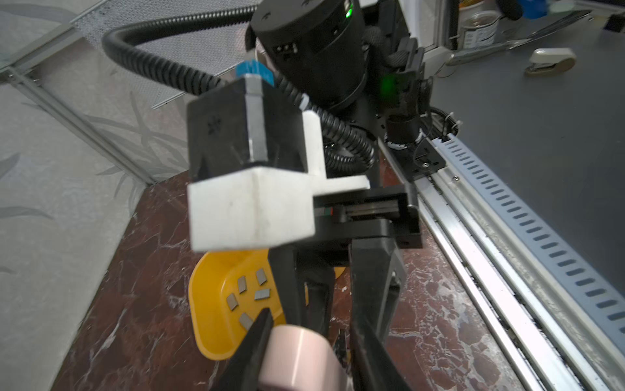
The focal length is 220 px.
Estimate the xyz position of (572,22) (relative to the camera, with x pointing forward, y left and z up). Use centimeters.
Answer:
(48.5, -57.7, 35.5)

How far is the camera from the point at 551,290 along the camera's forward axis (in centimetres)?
25.0

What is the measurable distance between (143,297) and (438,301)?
0.538m

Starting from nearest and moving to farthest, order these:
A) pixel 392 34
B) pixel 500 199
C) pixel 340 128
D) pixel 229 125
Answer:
pixel 229 125, pixel 340 128, pixel 392 34, pixel 500 199

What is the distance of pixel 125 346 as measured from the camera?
39.3 cm

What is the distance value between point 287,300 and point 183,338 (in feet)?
1.163

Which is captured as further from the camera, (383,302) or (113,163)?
(113,163)

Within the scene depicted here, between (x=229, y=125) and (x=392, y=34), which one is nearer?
(x=229, y=125)

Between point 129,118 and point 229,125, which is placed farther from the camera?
point 129,118

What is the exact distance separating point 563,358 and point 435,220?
0.183 m

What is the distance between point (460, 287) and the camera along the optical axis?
0.921 feet

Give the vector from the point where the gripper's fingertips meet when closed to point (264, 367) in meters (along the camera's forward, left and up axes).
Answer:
(-0.021, 0.015, -0.003)

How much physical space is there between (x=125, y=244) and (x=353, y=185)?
701 millimetres

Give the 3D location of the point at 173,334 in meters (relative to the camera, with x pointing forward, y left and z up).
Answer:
(0.378, 0.239, -0.225)

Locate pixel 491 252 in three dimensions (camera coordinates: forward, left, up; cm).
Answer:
(29.2, -24.0, -7.3)

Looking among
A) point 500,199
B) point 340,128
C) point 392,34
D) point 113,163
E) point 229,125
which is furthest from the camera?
point 113,163

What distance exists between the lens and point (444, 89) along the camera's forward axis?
20.26 inches

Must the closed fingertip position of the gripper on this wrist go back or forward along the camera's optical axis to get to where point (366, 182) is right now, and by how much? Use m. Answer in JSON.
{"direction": "forward", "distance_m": 0.031}

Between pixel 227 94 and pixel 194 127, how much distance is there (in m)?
0.016

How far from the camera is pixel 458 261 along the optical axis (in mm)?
300

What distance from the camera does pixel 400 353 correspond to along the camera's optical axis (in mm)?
262

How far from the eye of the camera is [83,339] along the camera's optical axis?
437mm

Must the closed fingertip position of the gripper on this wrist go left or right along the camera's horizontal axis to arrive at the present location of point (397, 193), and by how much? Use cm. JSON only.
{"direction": "right", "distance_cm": 4.6}

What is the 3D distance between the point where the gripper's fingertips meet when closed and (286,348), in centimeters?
2.2

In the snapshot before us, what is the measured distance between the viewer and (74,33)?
1.577 ft

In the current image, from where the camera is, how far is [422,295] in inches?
11.39

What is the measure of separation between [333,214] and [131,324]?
0.511m
